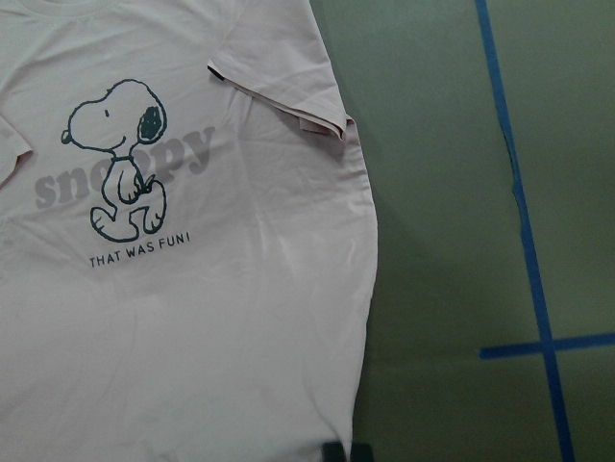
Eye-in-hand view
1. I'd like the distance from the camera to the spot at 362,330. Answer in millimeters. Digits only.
391
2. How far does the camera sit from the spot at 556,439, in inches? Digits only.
15.0
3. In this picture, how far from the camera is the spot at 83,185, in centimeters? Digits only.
47.5
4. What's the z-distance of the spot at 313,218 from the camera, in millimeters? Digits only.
434
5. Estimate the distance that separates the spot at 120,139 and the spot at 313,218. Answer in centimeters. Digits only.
22.6
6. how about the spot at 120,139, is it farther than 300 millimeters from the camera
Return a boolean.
true
